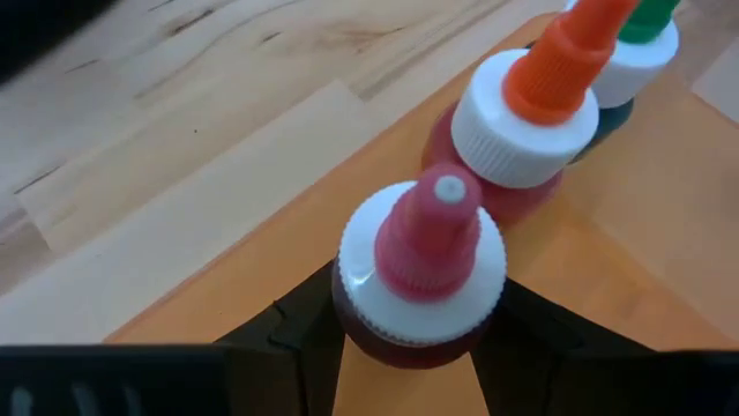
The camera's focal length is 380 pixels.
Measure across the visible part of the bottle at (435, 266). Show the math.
Actual size ~ 3.8 cm
Endpoints: (336, 310), (500, 238)
Size in the image = sqrt((500 - 336)**2 + (310 - 238)**2) = 179 px
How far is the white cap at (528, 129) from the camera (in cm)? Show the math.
Actual size ~ 3.5 cm
Endpoints: (466, 90), (573, 157)
Size in the image = sqrt((573 - 466)**2 + (157 - 90)**2) = 126 px
Distance from the camera = focal length * actual size / size in the image = 380 * 3.5 / 126 = 10.6 cm
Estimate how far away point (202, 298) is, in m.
0.148
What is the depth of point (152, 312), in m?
0.144
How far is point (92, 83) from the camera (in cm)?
18.2
